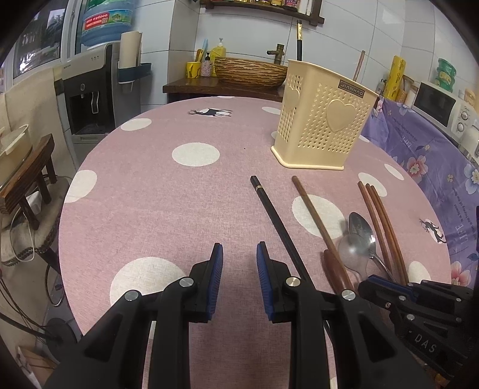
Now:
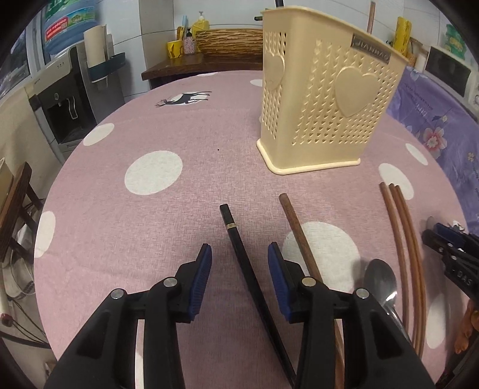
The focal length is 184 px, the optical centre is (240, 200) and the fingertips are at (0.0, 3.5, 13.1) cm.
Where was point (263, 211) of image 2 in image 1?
[278, 184]
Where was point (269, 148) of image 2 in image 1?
[281, 150]
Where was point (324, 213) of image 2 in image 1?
[318, 192]
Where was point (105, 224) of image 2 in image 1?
[157, 181]
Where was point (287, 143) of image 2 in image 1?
[295, 145]
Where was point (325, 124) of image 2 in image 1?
[319, 135]
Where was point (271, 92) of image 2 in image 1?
[287, 112]
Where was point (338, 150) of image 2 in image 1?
[327, 156]
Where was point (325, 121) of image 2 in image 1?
[320, 133]
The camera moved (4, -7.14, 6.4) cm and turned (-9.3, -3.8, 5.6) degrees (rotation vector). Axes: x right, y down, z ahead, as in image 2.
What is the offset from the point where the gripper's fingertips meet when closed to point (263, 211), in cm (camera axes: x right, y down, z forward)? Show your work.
In image 1: (278, 184)
Lens distortion: small
Corrected for the turn = (278, 184) rotated by (9.3, 3.8, -5.6) degrees = (289, 148)
Disparity in y = 148 - 211 = -63 px
Pixels from centre = 148 - 200 = -52 px
Depth = (focal length × move down - pixels from centre × move ahead) / disparity = (184 × (-7.14) - (-52) × 6.4) / (-63) = (-1313.76 - (-332.8)) / (-63) = -980.96 / (-63) = 15.6 cm
Right of the camera = (x - centre x) × depth / focal length = (263 - 240) × 15.6 / 184 = 1.9 cm
Down from the camera = (y - centre y) × depth / focal length = (211 - 200) × 15.6 / 184 = 0.9 cm
Offset = (right, down, depth) - fingertips = (1.9, 0.9, 15.6) - (0.0, 3.5, 13.1) = (1.9, -2.6, 2.5) cm
If I closed now, would that point be between the fingertips? no
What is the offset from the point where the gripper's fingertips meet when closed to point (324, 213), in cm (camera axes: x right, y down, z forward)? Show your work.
In image 1: (318, 192)
Lens distortion: small
Corrected for the turn = (318, 192) rotated by (9.3, 3.8, -5.6) degrees = (332, 152)
Disparity in y = 152 - 213 = -61 px
Pixels from centre = 152 - 200 = -48 px
Depth = (focal length × move down - pixels from centre × move ahead) / disparity = (184 × (-7.14) - (-48) × 6.4) / (-61) = (-1313.76 - (-307.2)) / (-61) = -1006.56 / (-61) = 16.5 cm
Right of the camera ≈ 8.2 cm
Down from the camera ≈ 1.2 cm
Offset = (right, down, depth) - fingertips = (8.2, 1.2, 16.5) - (0.0, 3.5, 13.1) = (8.2, -2.3, 3.4) cm
If I closed now, would that point be between the fingertips? no
